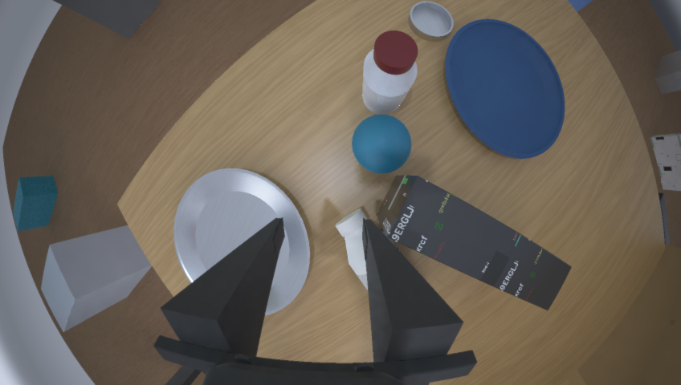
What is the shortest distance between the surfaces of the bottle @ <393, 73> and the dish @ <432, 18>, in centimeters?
around 7 cm
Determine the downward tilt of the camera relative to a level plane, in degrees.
around 84°
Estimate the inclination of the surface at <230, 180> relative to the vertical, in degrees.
around 61°
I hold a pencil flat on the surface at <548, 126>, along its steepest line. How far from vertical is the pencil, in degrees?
around 64°
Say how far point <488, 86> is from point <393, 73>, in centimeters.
around 17 cm
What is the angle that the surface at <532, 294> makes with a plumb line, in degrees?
around 90°
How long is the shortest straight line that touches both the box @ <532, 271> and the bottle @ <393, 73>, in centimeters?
around 7 cm
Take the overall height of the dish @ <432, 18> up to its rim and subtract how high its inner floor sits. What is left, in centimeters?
around 1 cm
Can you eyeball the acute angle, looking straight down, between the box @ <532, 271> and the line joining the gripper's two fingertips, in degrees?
around 26°
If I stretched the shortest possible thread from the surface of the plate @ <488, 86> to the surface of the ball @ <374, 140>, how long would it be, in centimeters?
around 7 cm
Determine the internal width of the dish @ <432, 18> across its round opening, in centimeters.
around 5 cm
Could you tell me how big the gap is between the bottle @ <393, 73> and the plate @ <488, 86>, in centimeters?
around 5 cm
